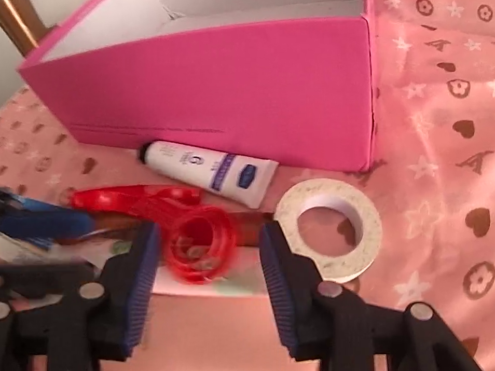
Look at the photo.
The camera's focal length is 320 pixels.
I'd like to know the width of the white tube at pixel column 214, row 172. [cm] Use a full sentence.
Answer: The real width of the white tube at pixel column 214, row 172 is roughly 2.8 centimeters.
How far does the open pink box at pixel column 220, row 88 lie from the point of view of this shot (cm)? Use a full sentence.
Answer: The distance from the camera to the open pink box at pixel column 220, row 88 is 17.4 centimeters.
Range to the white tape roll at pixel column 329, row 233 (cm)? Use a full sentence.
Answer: In camera coordinates, the white tape roll at pixel column 329, row 233 has a depth of 16.3 centimeters.
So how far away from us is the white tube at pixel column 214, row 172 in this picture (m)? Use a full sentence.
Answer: The depth of the white tube at pixel column 214, row 172 is 0.209 meters.
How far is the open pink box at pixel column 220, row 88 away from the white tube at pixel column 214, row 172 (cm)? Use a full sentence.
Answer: Taking depth into account, the open pink box at pixel column 220, row 88 and the white tube at pixel column 214, row 172 are 5.9 centimeters apart.
